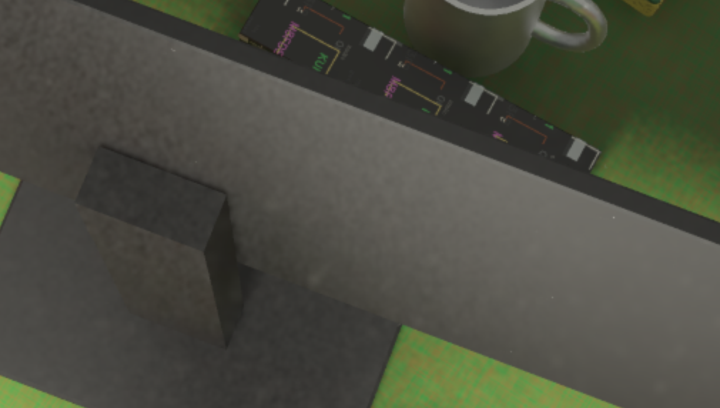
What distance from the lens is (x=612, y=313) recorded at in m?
0.736

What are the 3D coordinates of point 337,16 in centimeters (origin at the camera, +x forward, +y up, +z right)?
(104.5, 10.0, -1.2)

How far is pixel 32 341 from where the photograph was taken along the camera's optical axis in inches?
40.96

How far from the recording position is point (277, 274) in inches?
36.43

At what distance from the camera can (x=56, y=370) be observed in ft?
3.404

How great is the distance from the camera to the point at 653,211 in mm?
596

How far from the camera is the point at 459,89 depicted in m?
1.038

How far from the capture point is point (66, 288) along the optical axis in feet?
3.435

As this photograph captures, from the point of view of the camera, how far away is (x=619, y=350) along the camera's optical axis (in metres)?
0.797

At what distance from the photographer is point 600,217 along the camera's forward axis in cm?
61.2
